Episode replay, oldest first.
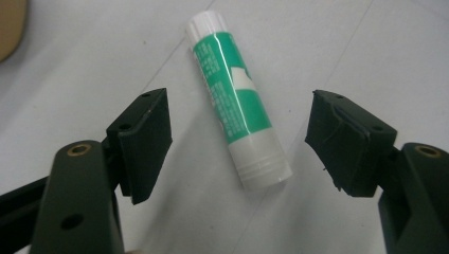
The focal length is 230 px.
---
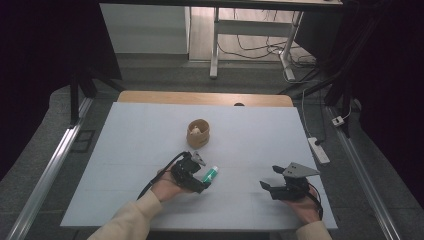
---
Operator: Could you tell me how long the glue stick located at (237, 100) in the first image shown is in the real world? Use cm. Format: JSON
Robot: {"result_cm": 9.5}
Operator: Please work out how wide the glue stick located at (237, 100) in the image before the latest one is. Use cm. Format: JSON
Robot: {"result_cm": 2.3}
